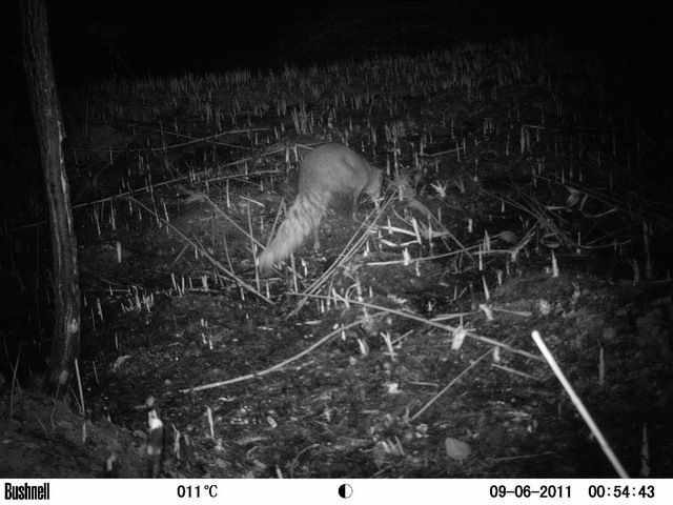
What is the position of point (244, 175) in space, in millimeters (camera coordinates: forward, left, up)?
(4895, 927, 779)

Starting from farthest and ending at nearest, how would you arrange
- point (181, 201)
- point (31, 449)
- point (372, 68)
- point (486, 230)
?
point (372, 68), point (181, 201), point (486, 230), point (31, 449)

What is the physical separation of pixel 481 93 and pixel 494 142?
155cm

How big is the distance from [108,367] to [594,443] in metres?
2.55

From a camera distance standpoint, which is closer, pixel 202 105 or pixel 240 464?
pixel 240 464

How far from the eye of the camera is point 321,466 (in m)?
2.16

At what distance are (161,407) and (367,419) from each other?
1.08 metres

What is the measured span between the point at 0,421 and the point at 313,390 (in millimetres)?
1458

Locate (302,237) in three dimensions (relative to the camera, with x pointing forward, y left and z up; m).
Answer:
(3.86, 0.27, 0.12)

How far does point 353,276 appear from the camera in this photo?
3.47 m

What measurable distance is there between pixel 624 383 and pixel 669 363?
0.71ft

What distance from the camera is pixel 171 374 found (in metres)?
2.76

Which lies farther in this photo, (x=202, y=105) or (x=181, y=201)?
(x=202, y=105)

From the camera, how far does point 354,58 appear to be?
1466cm

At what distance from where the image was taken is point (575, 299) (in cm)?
278

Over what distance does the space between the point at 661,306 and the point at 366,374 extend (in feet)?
5.05

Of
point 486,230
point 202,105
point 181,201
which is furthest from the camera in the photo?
point 202,105

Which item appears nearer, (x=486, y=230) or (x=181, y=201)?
(x=486, y=230)

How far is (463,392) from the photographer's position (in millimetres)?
2398

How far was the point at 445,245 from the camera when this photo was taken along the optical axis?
12.1 ft

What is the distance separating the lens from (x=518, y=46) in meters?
8.23

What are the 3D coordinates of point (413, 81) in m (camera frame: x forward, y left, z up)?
(7.26, -1.16, 2.55)

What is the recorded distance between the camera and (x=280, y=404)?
2.50 m
